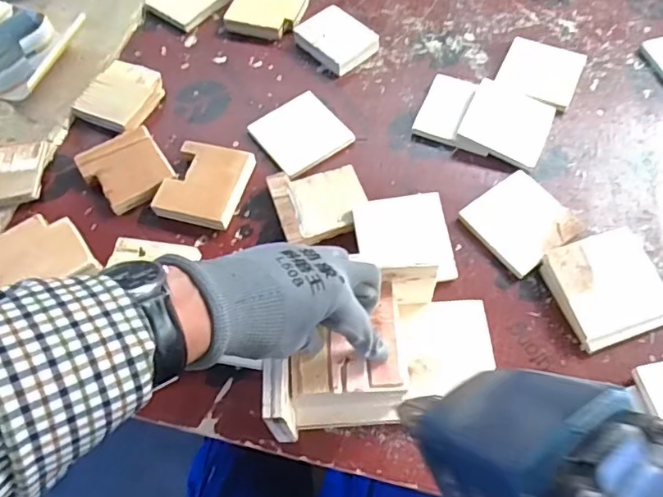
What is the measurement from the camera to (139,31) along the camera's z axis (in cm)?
73.3

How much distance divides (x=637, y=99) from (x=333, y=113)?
355 mm

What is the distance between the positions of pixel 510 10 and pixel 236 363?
563 mm

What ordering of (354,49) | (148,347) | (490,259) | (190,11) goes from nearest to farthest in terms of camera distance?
(148,347) → (490,259) → (354,49) → (190,11)

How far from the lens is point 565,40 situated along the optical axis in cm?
66.6

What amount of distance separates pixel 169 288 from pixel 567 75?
0.545 meters

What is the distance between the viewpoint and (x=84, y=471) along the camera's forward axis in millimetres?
1026

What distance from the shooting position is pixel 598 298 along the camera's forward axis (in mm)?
492

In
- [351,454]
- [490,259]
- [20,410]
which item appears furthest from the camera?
[490,259]

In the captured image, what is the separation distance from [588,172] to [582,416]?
45.5 centimetres

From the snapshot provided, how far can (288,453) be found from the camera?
463 mm

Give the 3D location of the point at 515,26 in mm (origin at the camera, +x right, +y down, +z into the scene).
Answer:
(238, -286, 682)

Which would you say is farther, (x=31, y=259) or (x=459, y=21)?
(x=459, y=21)

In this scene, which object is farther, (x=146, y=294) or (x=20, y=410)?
(x=146, y=294)

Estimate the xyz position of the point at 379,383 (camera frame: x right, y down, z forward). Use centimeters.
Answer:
(3.7, 10.4, 41.9)

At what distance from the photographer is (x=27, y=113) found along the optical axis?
66.2 cm

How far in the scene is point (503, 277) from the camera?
0.525 metres

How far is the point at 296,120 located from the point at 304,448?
1.167 ft

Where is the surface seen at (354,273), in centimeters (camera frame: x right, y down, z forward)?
(1.7, 1.8, 39.3)

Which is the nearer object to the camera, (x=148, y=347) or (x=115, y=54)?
(x=148, y=347)

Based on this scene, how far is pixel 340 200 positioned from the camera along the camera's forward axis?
21.77 inches

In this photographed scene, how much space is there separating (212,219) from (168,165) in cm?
9.6

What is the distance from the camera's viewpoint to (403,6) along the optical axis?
2.345 feet
